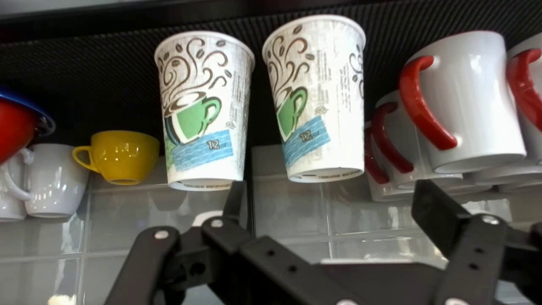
### Planning a pinch grasp on the yellow cup near (123, 151): how wide is it? (in centimeters)
approx. 7.7 centimeters

### Of the red bowl and the white cup near (460, 107), which one is farther from the camera?
the red bowl

### Report the depth value at the yellow cup near (123, 151). (in centimeters)
approx. 42.8 centimeters

